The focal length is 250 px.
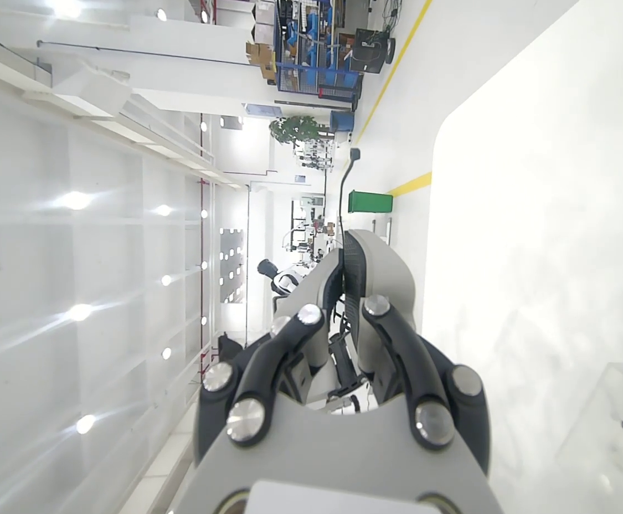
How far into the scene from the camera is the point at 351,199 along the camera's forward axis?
2.568 m

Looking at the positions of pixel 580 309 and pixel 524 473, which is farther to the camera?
pixel 524 473

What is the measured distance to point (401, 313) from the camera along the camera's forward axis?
0.093m

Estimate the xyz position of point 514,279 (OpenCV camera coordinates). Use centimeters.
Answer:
(22.2, 2.5, 24.2)

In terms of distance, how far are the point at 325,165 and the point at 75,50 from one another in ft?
15.614

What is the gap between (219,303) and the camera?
7.915 metres

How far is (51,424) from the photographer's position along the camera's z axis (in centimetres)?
432.3

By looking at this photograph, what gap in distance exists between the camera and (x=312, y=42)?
3.794m

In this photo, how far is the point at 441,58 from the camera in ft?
5.317

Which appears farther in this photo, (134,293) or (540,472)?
(134,293)

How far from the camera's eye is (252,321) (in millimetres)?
7944

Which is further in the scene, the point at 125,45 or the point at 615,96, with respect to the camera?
the point at 125,45

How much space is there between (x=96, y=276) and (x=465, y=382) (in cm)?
606.4

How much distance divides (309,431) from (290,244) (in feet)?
23.630

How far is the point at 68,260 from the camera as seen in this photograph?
4490mm

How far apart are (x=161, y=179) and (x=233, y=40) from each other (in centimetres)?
356.0

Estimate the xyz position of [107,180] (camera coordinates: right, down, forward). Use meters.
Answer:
(-3.712, -1.434, 5.064)
